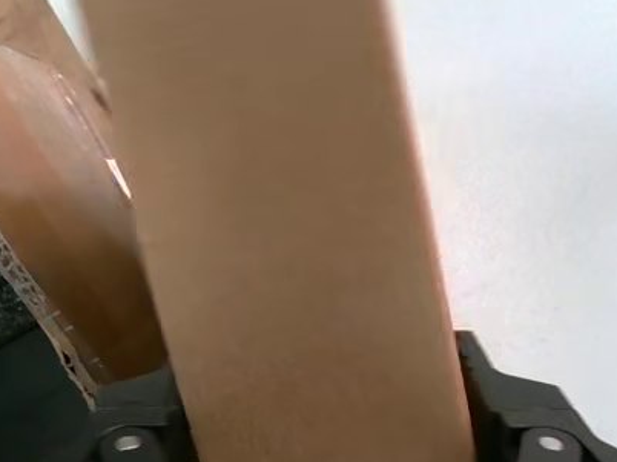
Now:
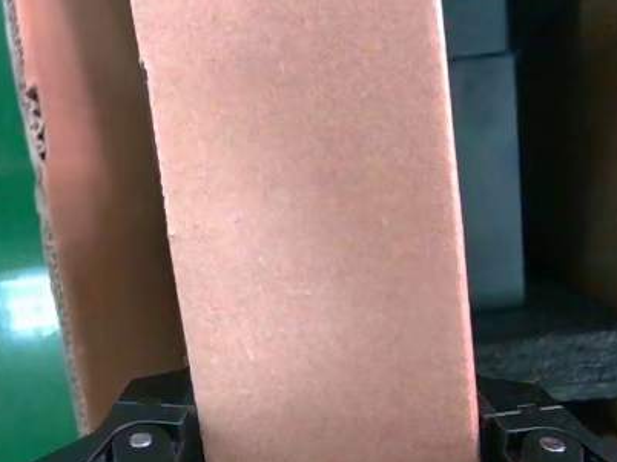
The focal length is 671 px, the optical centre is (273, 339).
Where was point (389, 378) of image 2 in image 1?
moved
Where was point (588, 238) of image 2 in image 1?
out of view
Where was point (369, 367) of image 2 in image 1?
moved
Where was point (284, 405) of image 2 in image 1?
moved
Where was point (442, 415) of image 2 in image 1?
moved
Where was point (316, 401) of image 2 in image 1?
moved
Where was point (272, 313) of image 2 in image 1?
moved
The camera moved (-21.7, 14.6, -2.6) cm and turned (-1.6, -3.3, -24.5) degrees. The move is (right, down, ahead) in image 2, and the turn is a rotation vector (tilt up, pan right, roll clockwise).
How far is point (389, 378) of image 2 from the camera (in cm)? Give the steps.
In image 1: it moved, so can't triangulate
Depth by eye ≈ 13.4 cm
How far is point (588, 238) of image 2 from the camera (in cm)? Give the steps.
In image 1: out of view, so can't triangulate
Depth by eye ≈ 46.8 cm
